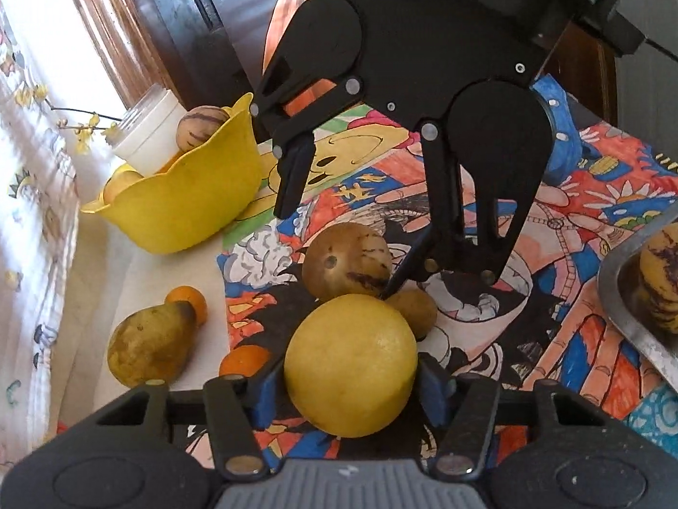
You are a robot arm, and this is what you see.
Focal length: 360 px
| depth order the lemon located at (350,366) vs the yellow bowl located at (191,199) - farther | yellow bowl |
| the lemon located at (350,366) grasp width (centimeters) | 4.9 |
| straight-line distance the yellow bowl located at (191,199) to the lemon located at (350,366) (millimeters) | 245 |
